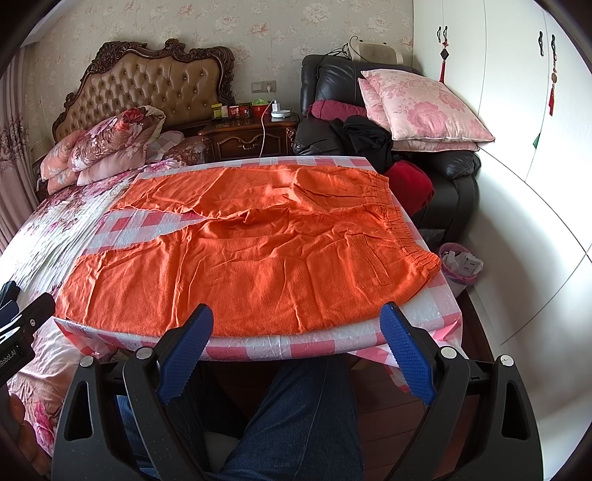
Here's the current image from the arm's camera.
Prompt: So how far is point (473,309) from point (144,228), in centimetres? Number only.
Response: 142.6

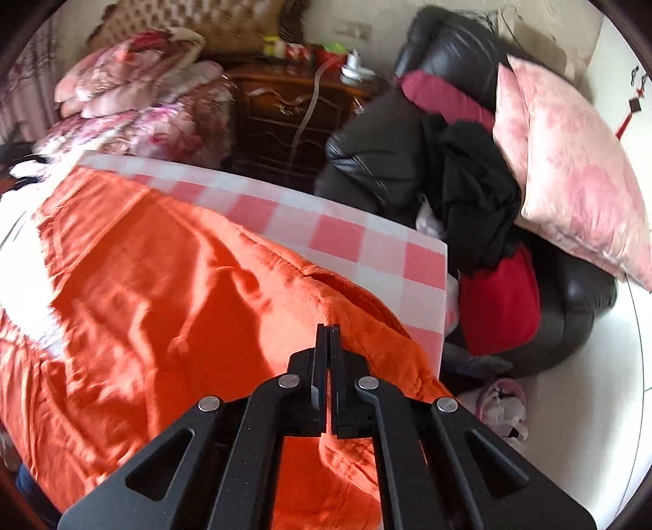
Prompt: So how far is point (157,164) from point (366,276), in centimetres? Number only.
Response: 39.1

